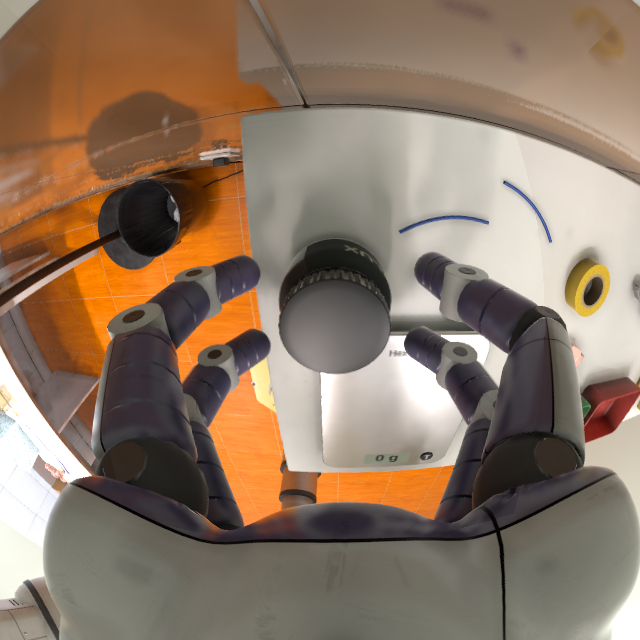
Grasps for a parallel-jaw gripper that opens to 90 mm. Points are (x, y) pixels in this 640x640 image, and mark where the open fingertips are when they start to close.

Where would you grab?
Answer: [[567, 316], [600, 252]]

